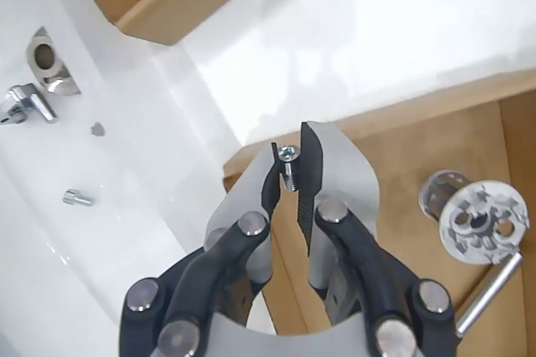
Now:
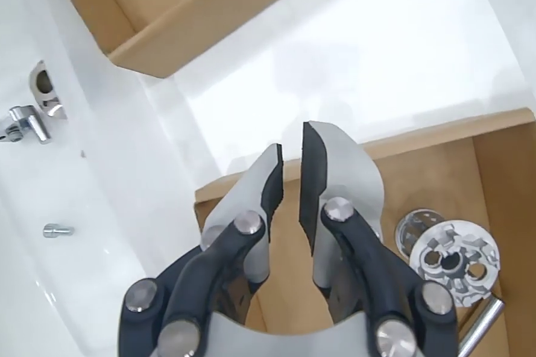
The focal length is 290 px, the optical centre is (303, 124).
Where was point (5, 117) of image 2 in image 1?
[6, 98]
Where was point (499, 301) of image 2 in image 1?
[518, 255]
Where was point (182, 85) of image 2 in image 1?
[192, 51]
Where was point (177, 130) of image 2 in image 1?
[190, 100]
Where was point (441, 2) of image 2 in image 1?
out of view
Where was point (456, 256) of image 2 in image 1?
[485, 215]
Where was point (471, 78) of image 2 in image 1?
[498, 33]
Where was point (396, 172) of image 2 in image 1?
[418, 135]
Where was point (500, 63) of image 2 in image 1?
[528, 16]
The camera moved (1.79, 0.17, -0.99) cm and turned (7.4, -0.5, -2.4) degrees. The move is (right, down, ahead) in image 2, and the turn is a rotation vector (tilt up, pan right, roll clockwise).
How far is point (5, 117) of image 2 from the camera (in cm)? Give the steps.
Match in image 1: (6, 98)
Lens distortion: too large to triangulate
Estimated depth ≈ 23.7 cm
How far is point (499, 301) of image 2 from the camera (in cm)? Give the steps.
Match in image 1: (518, 255)
Lens distortion: too large to triangulate
Estimated depth ≈ 22.5 cm
